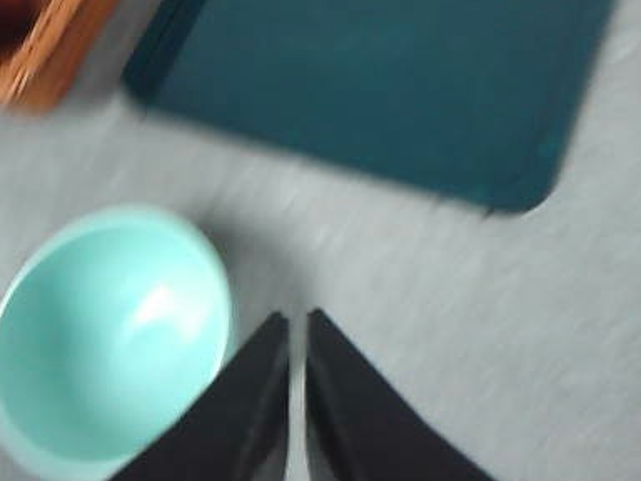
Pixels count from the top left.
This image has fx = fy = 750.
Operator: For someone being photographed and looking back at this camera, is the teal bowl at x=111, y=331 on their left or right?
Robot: right
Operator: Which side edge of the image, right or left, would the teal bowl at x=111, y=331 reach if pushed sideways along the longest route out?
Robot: right
